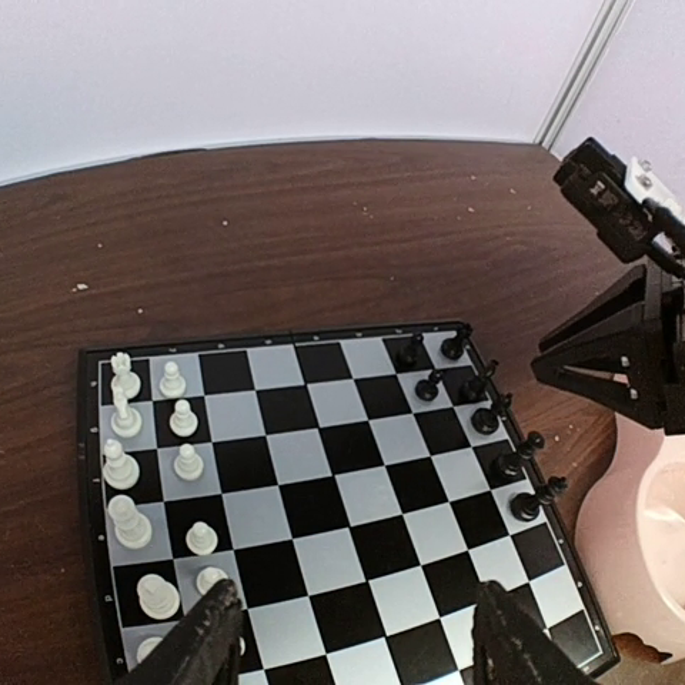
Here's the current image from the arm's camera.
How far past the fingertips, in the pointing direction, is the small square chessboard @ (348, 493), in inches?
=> 5.7 in.
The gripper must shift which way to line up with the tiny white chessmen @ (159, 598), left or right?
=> Left.
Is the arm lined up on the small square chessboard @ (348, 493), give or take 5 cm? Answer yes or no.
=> No.
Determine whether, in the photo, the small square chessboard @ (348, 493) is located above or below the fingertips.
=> Above.
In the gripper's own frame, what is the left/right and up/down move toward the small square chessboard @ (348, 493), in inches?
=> Left 0.2 in, down 3.6 in.
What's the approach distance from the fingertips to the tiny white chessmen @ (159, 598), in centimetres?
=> 6.3 cm.
